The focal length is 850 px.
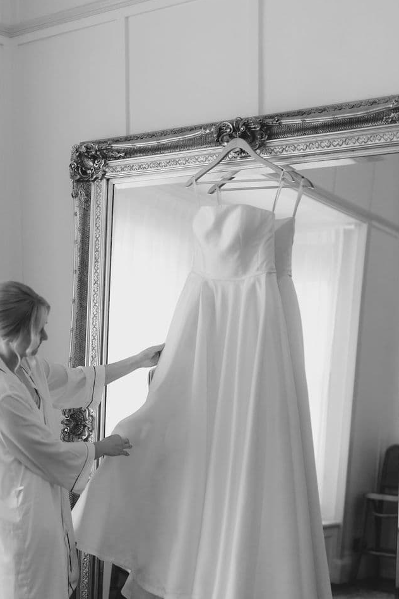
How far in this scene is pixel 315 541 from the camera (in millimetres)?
2581

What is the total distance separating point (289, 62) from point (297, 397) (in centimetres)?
111

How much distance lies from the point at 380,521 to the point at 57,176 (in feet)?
6.14

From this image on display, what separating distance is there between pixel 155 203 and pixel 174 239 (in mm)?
172

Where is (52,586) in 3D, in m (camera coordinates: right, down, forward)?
(-0.47, 0.92, 2.67)

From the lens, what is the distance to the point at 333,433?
104 inches

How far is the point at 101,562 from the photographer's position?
310cm

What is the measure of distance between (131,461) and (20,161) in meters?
1.50

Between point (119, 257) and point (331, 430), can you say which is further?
point (119, 257)

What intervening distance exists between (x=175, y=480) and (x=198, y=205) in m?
0.94

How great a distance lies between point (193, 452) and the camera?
268 cm

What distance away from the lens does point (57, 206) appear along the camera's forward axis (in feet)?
11.5

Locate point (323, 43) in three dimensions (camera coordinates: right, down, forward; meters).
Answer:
(0.40, -0.82, 2.81)

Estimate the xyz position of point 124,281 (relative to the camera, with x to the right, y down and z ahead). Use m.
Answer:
(-0.27, -0.06, 3.13)

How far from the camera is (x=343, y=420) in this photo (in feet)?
8.63

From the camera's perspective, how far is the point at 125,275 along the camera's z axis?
10.3 ft

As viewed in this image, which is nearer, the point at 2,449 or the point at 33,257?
the point at 2,449

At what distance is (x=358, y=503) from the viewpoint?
2595 mm

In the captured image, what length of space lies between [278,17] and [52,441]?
1.57m

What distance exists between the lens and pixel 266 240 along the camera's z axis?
8.81 ft

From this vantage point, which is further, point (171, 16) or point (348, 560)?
point (171, 16)
